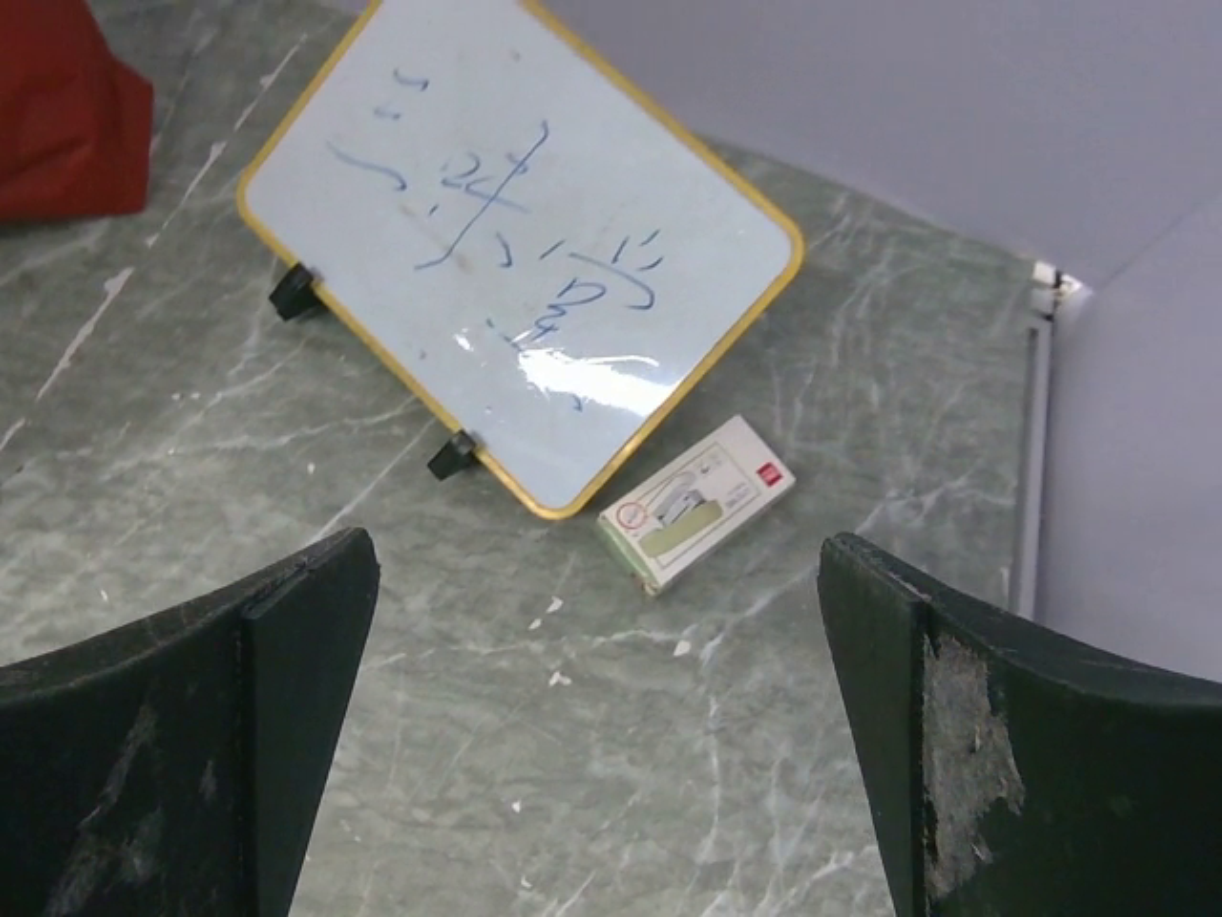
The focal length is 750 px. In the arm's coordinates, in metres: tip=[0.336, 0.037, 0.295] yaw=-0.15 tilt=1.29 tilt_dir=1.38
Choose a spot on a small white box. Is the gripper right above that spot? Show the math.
Small white box: at (695, 501)
Going straight down, the gripper lands at: (543, 686)
Offset right in the image ≈ 0.081 m
Offset up in the image ≈ 0.100 m
Image right, in the arm's axes = (cos(yaw), sin(yaw)) = (cos(-0.15), sin(-0.15)) = (0.989, -0.149)
Image up, in the arm's axes = (-sin(yaw), cos(yaw)) = (0.149, 0.989)
Move = offset right × image right + offset up × image up = 0.081 × (0.989, -0.149) + 0.100 × (0.149, 0.989) = (0.095, 0.087) m
Target = tip + move = (0.336, 0.037) + (0.095, 0.087) = (0.431, 0.124) m
Distance to move = √(0.095² + 0.087²) = 0.129 m
Lined up (within 0.02 m)? 0.129 ≥ 0.02, so no
